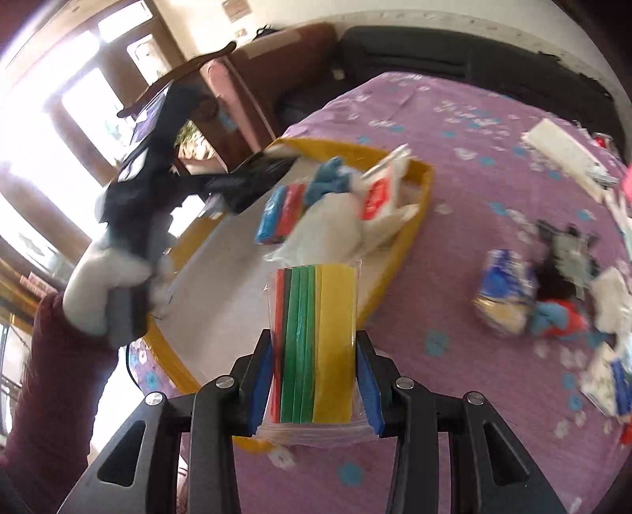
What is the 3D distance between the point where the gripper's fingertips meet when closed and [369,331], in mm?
87

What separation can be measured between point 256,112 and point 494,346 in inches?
54.21

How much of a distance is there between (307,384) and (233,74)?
4.364 feet

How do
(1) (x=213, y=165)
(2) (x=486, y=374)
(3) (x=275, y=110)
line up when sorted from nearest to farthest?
(2) (x=486, y=374), (3) (x=275, y=110), (1) (x=213, y=165)

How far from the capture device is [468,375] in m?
0.156

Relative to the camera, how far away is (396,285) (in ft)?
0.701

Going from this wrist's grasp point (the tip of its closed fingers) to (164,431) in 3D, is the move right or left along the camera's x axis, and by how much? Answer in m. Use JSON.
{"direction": "left", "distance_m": 0.046}

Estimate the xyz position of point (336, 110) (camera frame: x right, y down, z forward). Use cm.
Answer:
(4.8, -32.1, 40.1)

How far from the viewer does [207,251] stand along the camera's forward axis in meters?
0.294

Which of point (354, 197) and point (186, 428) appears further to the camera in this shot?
point (354, 197)

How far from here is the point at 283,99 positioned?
43.99 inches

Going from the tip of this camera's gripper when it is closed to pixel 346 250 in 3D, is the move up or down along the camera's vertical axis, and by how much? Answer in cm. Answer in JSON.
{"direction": "up", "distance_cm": 5.9}

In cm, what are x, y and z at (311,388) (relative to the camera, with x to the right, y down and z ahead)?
(-0.1, 5.3, 10.3)

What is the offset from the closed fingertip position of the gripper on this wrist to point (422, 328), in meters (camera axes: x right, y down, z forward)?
(0.093, 0.011, 0.059)

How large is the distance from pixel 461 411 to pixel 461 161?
32.4 centimetres

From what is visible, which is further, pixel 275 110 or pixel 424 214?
pixel 275 110

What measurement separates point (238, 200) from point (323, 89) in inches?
51.67

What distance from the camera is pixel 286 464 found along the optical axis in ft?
0.516

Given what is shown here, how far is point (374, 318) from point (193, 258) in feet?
0.777

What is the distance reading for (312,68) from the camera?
1122 mm

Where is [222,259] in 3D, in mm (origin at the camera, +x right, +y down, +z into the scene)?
(-109, -16, 281)

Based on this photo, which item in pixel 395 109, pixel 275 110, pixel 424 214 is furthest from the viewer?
pixel 275 110

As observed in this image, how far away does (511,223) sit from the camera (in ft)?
0.665

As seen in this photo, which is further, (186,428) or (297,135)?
(297,135)

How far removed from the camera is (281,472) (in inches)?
6.05

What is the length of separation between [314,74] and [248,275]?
154.8 cm

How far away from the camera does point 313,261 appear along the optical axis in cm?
22.4
